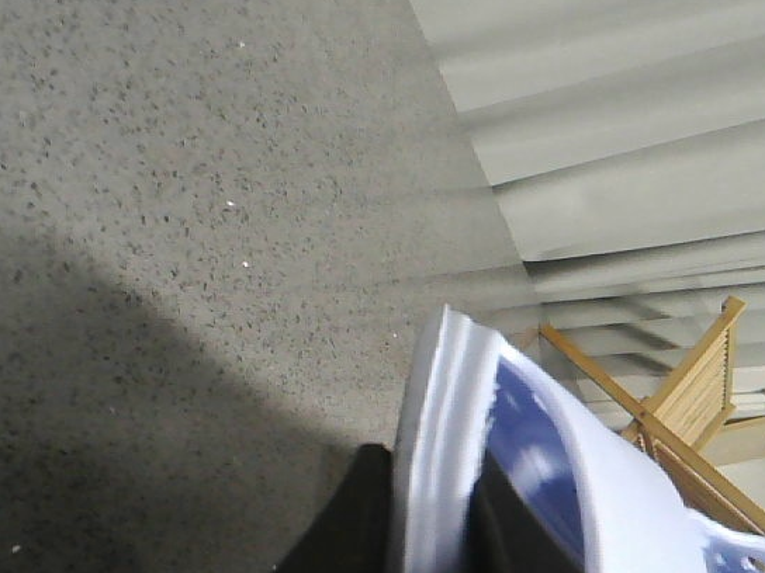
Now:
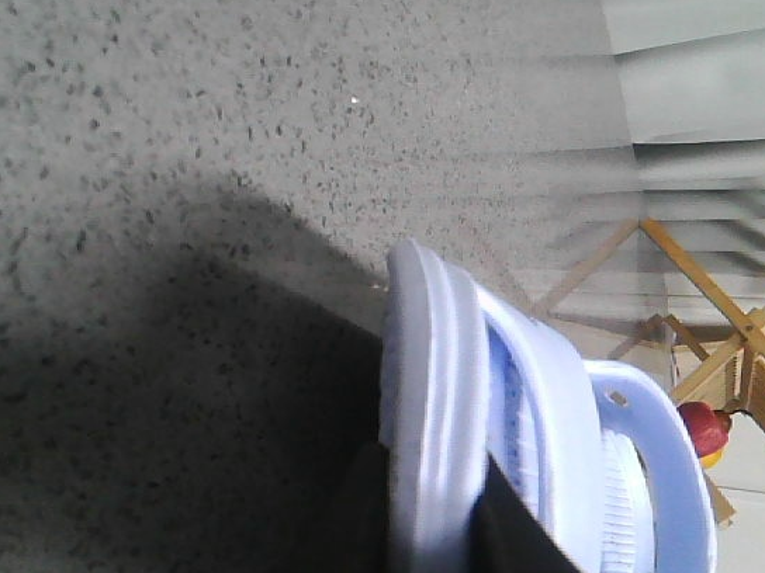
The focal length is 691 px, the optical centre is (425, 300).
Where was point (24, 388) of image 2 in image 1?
out of view
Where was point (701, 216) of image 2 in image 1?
[597, 322]
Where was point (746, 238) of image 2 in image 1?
[640, 339]
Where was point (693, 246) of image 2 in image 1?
[594, 351]
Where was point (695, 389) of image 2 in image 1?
hidden
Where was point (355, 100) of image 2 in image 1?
[230, 203]
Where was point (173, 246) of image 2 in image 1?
[83, 289]
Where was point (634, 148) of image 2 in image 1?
[525, 265]
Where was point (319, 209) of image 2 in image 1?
[201, 278]
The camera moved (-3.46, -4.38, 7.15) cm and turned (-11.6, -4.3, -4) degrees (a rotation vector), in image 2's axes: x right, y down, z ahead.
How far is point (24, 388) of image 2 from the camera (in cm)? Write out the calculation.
In image 1: out of view, so can't triangulate
Depth by eye ≈ 12.2 cm
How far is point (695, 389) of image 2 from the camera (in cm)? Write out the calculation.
In image 1: hidden, so can't triangulate
Depth by eye ≈ 82.8 cm
